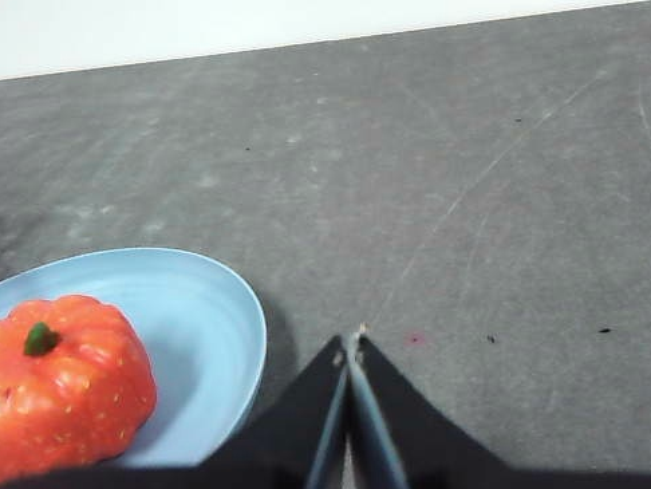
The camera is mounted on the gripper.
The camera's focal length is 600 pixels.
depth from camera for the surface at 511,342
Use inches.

around 11.2 inches

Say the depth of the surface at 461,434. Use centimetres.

around 8.8 centimetres

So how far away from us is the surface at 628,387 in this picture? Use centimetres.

around 25.3 centimetres

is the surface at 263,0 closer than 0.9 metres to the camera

yes

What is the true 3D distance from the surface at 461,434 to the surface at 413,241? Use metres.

around 0.280 metres

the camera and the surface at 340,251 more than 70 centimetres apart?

no

